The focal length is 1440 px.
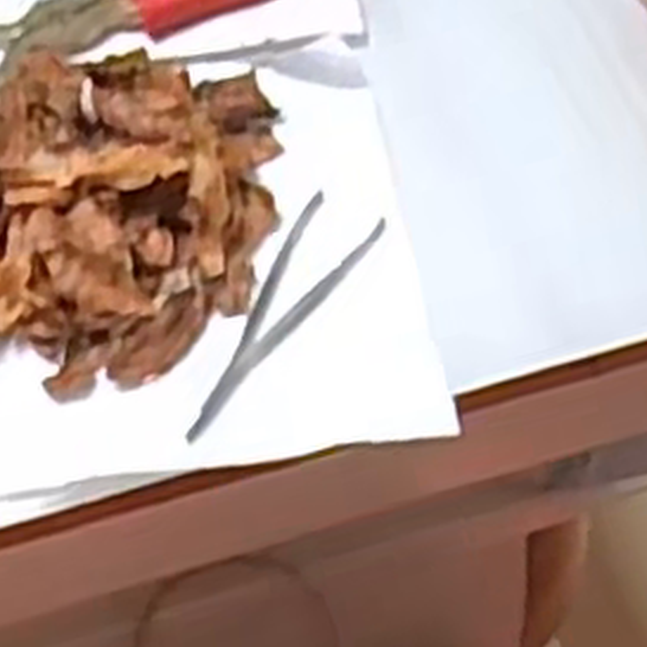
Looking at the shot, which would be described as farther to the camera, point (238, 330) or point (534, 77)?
point (534, 77)

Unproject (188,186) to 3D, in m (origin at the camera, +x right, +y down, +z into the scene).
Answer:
(-0.035, -0.035, 0.369)

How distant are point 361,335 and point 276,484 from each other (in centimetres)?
10.0

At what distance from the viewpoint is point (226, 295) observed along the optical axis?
14.41 inches

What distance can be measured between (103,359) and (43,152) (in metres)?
0.06

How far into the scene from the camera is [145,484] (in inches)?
13.44

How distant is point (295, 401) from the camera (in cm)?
35.2

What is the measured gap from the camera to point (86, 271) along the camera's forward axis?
349 millimetres

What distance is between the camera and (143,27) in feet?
1.38

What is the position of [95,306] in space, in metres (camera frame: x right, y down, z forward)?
(-0.056, -0.004, 0.351)

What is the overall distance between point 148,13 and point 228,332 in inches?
4.48

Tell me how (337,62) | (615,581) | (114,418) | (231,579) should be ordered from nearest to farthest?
(114,418) < (337,62) < (231,579) < (615,581)

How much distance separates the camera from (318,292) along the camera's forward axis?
14.43 inches

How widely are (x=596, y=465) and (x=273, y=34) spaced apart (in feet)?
0.58

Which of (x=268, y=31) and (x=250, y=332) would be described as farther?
(x=268, y=31)

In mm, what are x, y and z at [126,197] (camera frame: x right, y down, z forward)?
(-50, -32, 362)

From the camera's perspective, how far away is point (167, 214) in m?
0.37

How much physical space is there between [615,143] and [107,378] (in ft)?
0.54

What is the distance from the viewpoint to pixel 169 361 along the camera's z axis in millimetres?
356

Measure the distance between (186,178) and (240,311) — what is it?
0.04 metres

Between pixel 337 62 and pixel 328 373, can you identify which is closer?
pixel 328 373

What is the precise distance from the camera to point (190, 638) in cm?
45.2

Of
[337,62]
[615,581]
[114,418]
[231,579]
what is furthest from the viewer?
[615,581]
